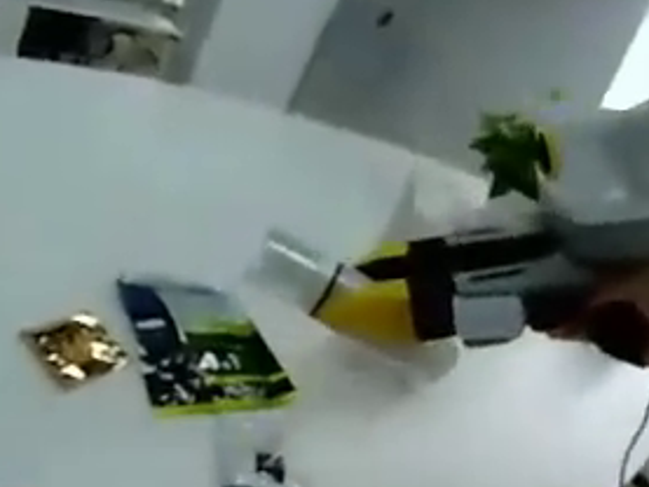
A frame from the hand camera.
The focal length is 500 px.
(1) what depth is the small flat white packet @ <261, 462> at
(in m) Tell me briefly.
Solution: The small flat white packet @ <261, 462> is at a depth of 0.301 m.
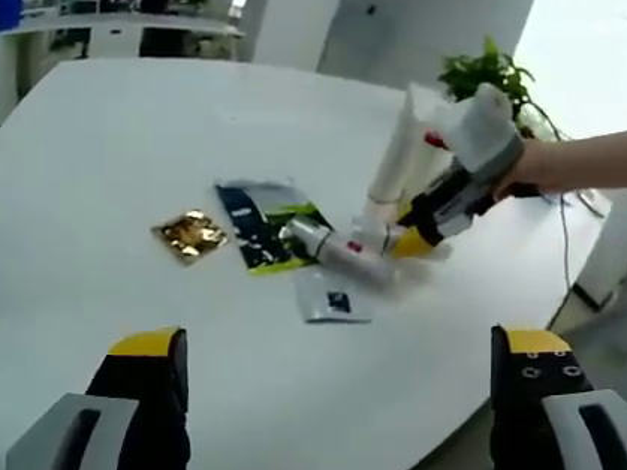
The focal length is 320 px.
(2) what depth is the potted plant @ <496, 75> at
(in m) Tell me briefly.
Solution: The potted plant @ <496, 75> is at a depth of 0.843 m.
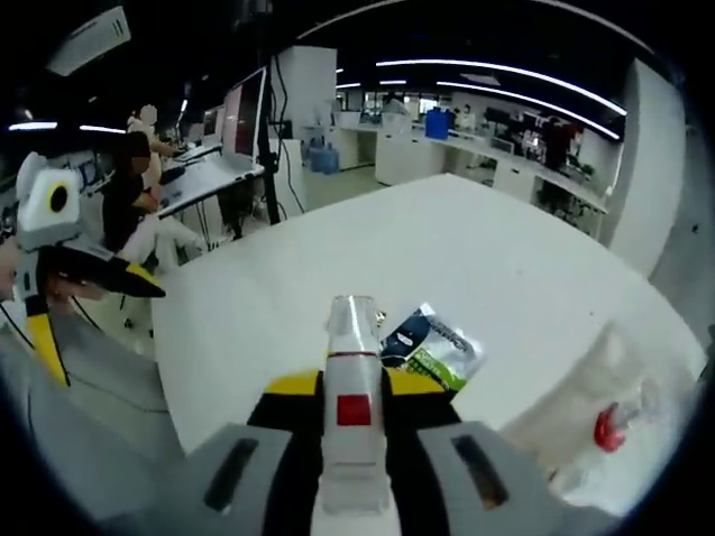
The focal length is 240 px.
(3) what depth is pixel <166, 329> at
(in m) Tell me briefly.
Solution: Pixel <166, 329> is at a depth of 0.273 m.
